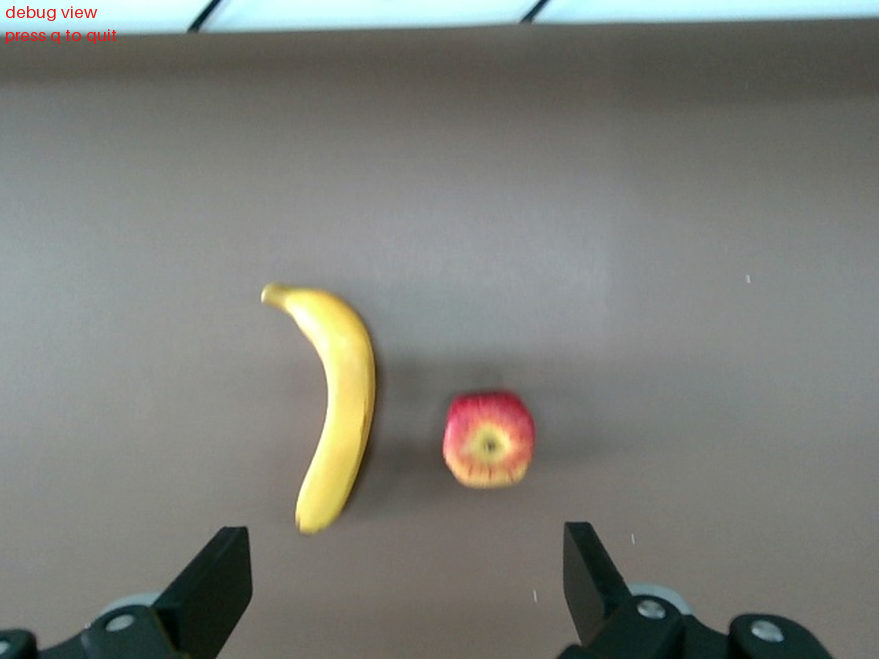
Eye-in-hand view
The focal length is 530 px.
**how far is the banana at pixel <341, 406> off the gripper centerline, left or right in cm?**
left: 6.4 centimeters

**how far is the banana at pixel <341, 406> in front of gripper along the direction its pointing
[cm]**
21.8 centimeters

